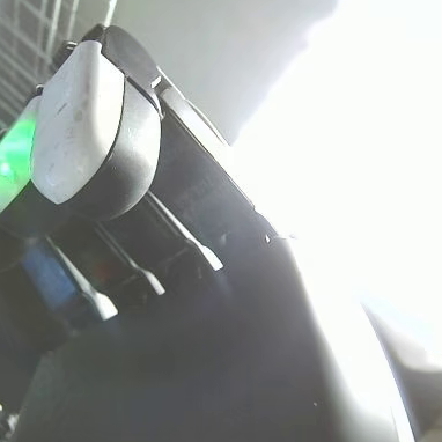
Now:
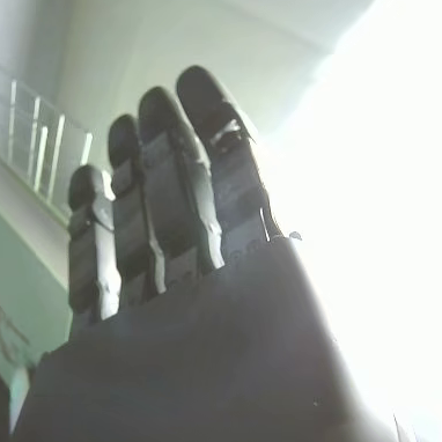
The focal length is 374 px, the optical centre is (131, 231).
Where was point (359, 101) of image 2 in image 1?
out of view
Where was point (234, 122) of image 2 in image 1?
moved
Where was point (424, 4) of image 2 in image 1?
out of view
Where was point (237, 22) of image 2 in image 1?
out of view
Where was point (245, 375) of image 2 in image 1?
on the gripper
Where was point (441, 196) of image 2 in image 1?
out of view
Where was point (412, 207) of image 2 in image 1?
out of view
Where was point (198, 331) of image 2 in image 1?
on the gripper
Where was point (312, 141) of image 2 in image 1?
out of view
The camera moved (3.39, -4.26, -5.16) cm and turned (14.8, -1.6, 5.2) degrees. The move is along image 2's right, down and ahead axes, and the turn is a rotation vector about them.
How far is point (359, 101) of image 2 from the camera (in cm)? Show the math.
In image 1: out of view, so can't triangulate
Depth by eye ≈ 34.2 cm
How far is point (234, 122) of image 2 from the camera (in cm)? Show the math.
In image 1: it moved, so can't triangulate
Depth by eye ≈ 9.8 cm
